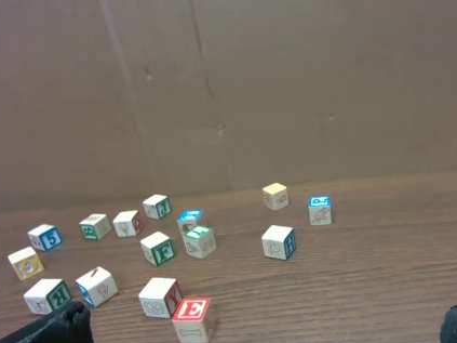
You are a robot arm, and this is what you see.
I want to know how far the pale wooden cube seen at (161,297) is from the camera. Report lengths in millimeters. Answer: 360
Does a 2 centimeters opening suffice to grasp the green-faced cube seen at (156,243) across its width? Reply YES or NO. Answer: NO.
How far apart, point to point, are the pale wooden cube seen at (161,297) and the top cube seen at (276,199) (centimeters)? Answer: 24.1
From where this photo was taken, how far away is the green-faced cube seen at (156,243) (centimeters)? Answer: 45.5
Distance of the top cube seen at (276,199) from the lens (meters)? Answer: 0.547
